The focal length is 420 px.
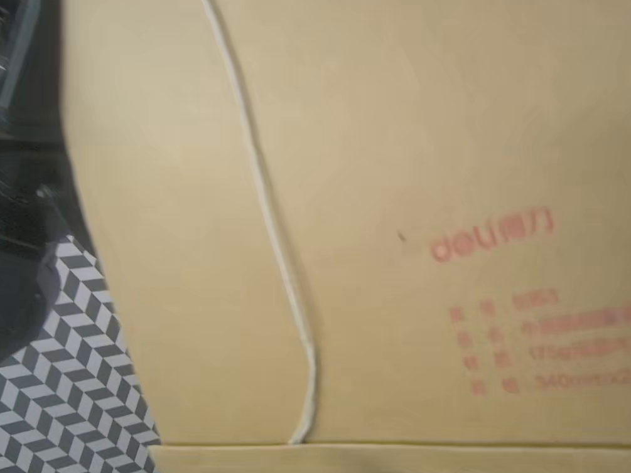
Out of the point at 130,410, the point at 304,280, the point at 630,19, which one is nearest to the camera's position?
the point at 630,19

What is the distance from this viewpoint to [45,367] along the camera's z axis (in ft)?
1.820

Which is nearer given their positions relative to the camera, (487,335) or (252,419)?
(487,335)

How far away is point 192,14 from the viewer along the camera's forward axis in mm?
109

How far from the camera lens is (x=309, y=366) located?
114mm

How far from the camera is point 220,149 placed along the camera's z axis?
0.372 feet

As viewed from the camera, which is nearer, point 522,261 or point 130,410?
point 522,261

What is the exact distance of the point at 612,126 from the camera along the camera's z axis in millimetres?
66

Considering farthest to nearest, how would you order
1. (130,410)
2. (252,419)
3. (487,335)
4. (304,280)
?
1. (130,410)
2. (252,419)
3. (304,280)
4. (487,335)

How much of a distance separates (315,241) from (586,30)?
0.061 m

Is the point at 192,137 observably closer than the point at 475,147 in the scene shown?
No

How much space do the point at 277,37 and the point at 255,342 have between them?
0.251 feet

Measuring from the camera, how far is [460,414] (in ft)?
0.305

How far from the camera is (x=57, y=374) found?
562 millimetres

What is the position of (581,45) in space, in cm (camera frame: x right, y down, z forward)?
(4.0, -2.6, 6.7)

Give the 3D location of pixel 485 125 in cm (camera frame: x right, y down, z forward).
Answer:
(3.0, -1.8, 7.6)

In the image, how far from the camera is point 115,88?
136mm

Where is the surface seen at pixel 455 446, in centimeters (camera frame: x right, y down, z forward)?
(3.3, 4.6, 9.5)

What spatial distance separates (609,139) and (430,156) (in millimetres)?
28

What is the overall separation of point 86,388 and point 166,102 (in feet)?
1.951

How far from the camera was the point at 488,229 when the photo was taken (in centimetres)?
8.0

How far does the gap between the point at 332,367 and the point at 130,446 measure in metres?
0.644

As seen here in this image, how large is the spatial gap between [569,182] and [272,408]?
0.319 ft
